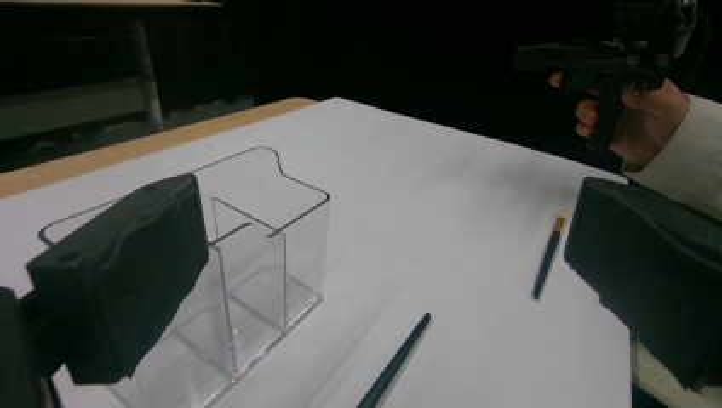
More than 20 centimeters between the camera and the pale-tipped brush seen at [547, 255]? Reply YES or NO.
YES
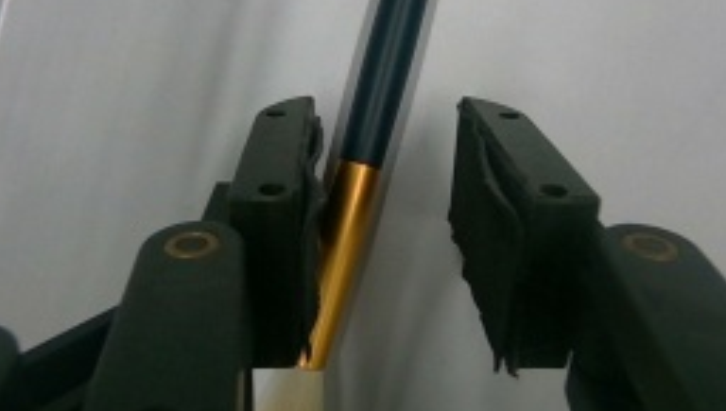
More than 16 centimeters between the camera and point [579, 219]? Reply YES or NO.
NO
